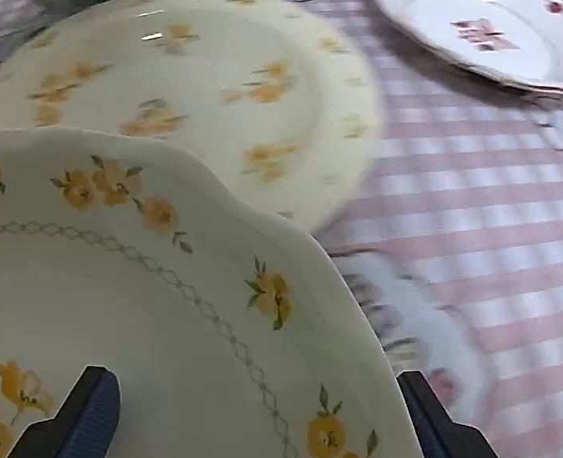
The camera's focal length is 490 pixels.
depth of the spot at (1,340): 0.123 m
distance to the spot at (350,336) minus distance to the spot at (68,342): -0.025 m
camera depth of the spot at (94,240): 0.128 m
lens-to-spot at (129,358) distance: 0.120 m
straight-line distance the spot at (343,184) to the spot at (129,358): 0.108 m
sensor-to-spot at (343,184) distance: 0.190 m
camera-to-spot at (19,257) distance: 0.130 m
